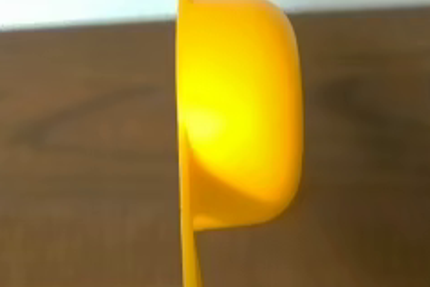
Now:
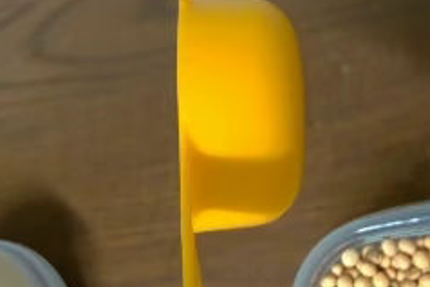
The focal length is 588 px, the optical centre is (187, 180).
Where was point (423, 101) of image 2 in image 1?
[251, 280]
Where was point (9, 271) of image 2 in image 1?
out of view
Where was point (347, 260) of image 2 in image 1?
out of view
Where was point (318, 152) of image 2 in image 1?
out of view
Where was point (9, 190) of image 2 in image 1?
out of view
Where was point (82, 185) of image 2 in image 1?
out of view
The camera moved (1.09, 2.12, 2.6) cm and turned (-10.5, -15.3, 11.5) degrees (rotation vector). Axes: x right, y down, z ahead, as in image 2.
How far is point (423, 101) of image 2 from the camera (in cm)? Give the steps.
Match in image 1: (251, 280)
Lens distortion: small
Corrected for the turn = (251, 280) rotated by (10.5, 15.3, -11.5) degrees = (425, 143)
Parallax in y = 143 - 101 = 42 px
Pixels from centre = 143 - 180 = -37 px
Depth = (focal length · move down - pixels from centre · move ahead) / parallax = (588 · 2.12 - (-37) · 2.6) / 42 = (1246.56 - (-96.2)) / 42 = 1342.76 / 42 = 32.0 cm
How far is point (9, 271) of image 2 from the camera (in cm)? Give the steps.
Match in image 1: out of view, so can't triangulate
Estimated depth ≈ 36.5 cm
